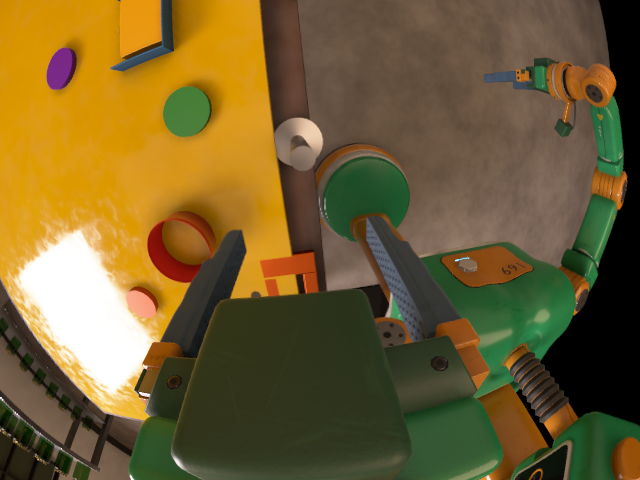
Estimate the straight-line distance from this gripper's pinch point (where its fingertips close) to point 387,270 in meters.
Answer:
0.065

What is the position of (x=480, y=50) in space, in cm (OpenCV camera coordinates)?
(79.9, -94.3, 87.1)

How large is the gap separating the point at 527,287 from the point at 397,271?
289 millimetres

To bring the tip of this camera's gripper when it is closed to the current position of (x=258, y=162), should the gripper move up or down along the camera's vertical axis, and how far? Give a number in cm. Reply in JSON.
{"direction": "up", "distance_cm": 10.2}

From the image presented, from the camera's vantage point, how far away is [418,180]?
1159 millimetres

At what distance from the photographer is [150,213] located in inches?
13.64

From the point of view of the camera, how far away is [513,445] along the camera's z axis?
0.698 feet

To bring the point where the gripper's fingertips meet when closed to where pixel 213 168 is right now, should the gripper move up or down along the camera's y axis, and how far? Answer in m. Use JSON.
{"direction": "up", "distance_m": 0.096}

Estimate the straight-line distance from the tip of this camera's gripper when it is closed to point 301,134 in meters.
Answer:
0.209

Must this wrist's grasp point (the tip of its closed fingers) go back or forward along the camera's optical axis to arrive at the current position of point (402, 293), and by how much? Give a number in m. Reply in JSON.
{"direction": "back", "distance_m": 0.066}

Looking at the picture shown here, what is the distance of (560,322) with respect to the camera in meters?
0.237

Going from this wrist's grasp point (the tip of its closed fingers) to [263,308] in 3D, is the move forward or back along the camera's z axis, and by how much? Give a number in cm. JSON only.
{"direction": "back", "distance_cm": 12.2}

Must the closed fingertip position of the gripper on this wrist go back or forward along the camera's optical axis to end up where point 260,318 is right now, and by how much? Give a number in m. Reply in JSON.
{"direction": "back", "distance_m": 0.124}

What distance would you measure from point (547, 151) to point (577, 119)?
0.484m

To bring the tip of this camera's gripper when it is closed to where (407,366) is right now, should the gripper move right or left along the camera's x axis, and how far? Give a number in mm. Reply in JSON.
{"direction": "right", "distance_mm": 31}

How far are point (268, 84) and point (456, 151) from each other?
44.20 inches

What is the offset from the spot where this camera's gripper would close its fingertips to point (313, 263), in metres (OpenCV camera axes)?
(-0.001, 0.042, 0.248)

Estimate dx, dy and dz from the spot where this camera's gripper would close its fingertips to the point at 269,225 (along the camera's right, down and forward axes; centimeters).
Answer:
(-6.5, -1.8, 21.1)

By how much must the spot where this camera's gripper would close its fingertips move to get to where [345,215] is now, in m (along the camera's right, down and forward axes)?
(0.107, -0.090, 0.816)

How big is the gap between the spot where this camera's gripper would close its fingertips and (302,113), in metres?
0.230
